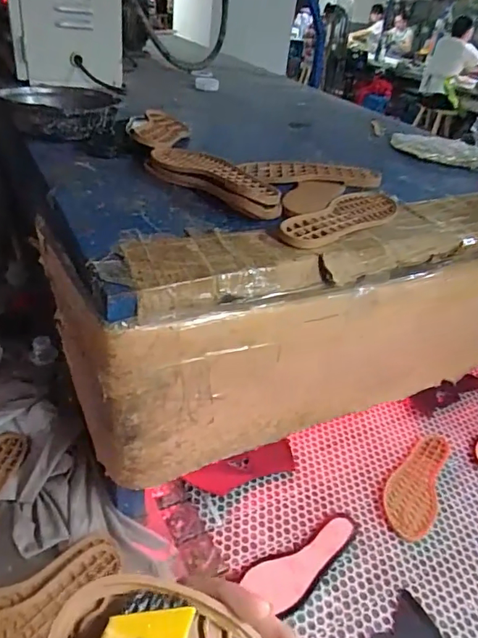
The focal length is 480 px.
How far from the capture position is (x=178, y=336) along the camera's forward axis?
21.25 inches

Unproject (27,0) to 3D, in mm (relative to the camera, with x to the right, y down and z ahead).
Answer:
(-473, -712, 1080)

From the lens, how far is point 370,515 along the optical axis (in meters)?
0.802

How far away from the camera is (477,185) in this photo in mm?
956

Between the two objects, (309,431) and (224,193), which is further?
(309,431)

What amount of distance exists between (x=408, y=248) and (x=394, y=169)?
1.192ft

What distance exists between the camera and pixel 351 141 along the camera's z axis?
110.6cm

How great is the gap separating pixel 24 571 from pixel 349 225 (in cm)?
63.3

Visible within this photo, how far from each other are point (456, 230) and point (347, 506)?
47.4 cm

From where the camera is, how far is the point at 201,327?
0.550 meters

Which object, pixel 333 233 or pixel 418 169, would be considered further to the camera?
pixel 418 169

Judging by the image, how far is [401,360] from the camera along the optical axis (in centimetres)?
77.7

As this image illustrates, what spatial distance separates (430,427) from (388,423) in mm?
89

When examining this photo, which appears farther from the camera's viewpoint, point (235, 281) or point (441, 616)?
point (441, 616)

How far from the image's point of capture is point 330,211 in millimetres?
687

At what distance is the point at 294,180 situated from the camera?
79.1 cm

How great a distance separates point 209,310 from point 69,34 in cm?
96.8

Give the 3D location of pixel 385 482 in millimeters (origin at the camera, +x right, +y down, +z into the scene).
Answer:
(258, 288, 853)

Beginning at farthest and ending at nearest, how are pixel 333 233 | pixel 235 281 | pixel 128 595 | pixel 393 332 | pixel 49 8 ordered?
pixel 49 8 > pixel 393 332 > pixel 333 233 > pixel 235 281 > pixel 128 595

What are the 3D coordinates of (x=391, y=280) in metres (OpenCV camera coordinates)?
(0.208, -0.052, 0.662)

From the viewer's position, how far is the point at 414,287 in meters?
0.695

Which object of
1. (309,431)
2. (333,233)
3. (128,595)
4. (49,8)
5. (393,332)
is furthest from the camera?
(49,8)

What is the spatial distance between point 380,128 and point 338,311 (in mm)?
772
